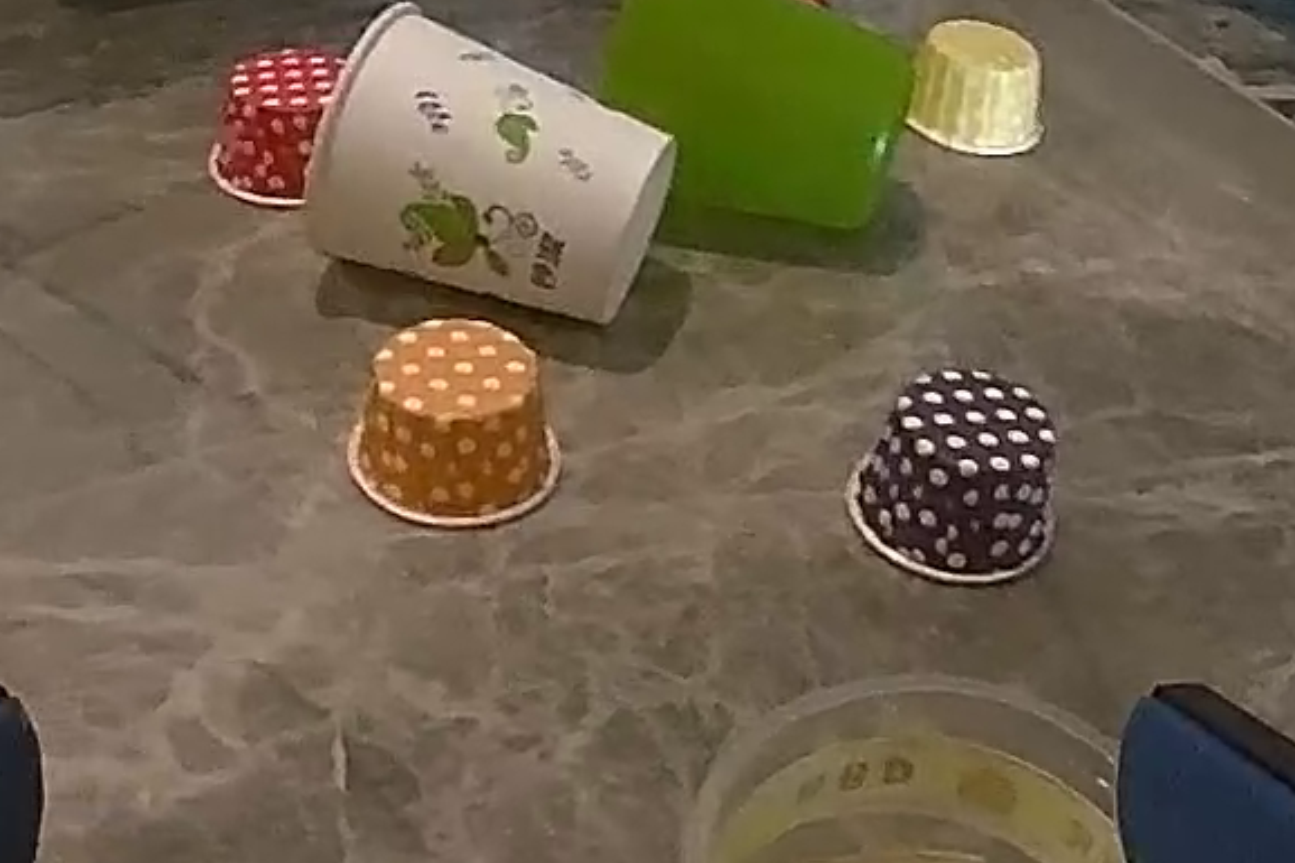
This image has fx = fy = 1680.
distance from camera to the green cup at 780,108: 0.46 m
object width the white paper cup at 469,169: 0.06 m
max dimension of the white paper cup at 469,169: 0.09 m
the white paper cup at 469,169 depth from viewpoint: 0.41 m
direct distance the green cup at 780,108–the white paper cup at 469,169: 0.10 m
